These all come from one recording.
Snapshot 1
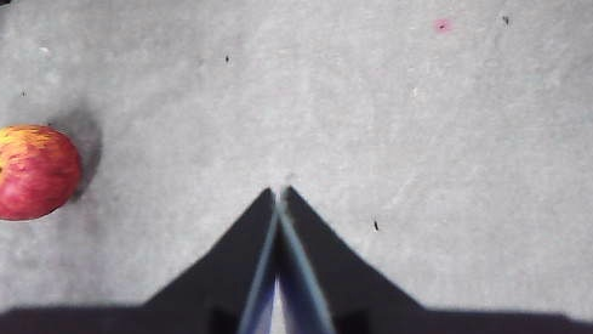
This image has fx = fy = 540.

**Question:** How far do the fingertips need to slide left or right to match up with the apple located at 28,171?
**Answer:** Left 18.6 cm.

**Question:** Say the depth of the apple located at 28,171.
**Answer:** Approx. 40.6 cm.

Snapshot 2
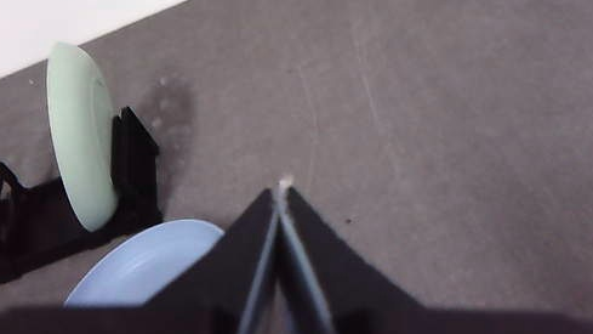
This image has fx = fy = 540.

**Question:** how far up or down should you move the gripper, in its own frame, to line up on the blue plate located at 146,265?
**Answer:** Down 27.6 cm.

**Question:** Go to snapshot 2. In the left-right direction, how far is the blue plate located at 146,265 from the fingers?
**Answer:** Left 13.1 cm.

